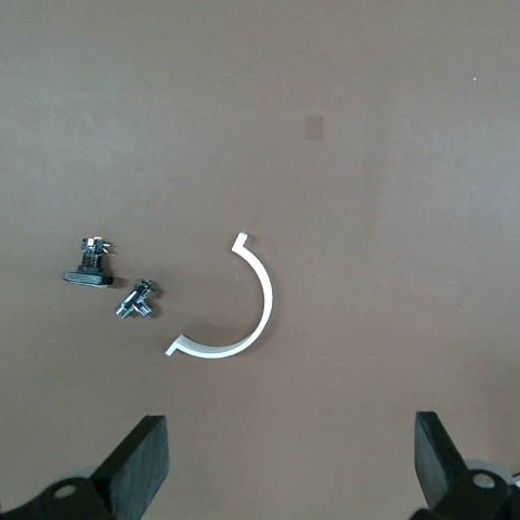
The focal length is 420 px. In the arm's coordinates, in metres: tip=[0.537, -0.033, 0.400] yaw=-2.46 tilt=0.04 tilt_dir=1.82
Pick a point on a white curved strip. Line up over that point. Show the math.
White curved strip: at (194, 349)
Going straight down, the gripper lands at: (317, 272)
Gap right in the picture: about -0.171 m
Gap up in the picture: about -0.101 m
Picture right, in the arm's axes = (cos(yaw), sin(yaw)) = (cos(-2.46), sin(-2.46)) = (-0.777, -0.630)
Picture up, in the arm's axes = (-sin(yaw), cos(yaw)) = (0.630, -0.777)
Move = gap right * picture right + gap up * picture up = -0.171 * (-0.777, -0.630) + (-0.101) * (0.630, -0.777) = (0.069, 0.186) m
Target = tip + move = (0.537, -0.033) + (0.069, 0.186) = (0.606, 0.153) m
Distance to move = sqrt(0.069^2 + 0.186^2) = 0.198 m
Already lined up (within 0.02 m)? 0.198 >= 0.02, so no
